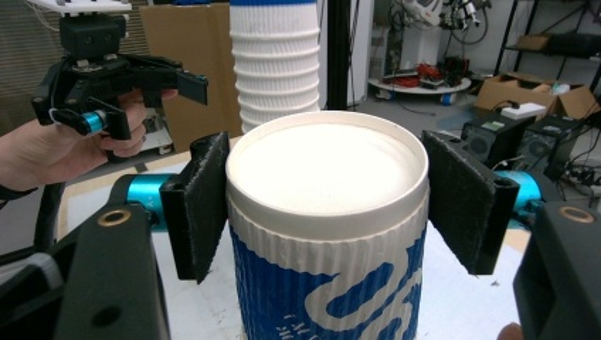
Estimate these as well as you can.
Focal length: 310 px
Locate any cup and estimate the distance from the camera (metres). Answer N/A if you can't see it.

<329, 234>, 0.073 metres

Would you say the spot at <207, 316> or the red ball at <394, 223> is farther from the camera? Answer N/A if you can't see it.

N/A

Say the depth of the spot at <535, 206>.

0.075 metres.

